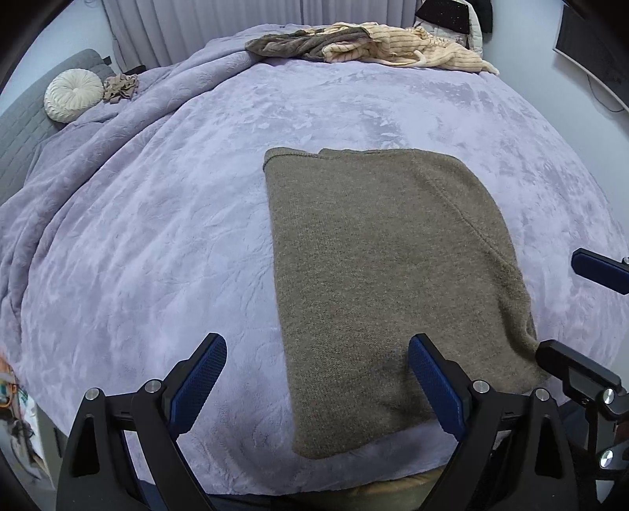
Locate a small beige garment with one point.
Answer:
[120,87]

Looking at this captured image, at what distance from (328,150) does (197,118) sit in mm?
308

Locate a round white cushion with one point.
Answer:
[73, 94]

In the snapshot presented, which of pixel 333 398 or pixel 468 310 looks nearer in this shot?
pixel 333 398

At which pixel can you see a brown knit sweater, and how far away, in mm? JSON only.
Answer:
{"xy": [385, 275], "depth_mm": 152}

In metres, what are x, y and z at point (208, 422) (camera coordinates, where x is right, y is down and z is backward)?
(-0.084, 0.120, -0.149)

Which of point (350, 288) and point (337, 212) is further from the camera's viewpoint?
point (337, 212)

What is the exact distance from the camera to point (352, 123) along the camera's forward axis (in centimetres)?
32.3

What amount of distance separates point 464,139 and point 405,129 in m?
0.103

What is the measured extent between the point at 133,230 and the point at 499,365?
1.325 feet

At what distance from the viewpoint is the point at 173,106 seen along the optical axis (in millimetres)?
411

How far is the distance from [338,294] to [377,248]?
4.5 cm

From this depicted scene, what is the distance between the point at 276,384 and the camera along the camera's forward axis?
0.528 ft

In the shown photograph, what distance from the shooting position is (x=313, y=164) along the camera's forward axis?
0.228m

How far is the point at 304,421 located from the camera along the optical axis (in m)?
0.113

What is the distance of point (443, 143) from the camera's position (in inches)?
11.58

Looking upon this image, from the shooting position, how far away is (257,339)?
0.178 metres

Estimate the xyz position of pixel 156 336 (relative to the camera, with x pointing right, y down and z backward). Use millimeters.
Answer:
(-149, 63, -184)

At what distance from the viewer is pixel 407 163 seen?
8.68 inches

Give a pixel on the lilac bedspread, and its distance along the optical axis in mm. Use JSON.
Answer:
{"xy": [157, 236], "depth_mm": 241}
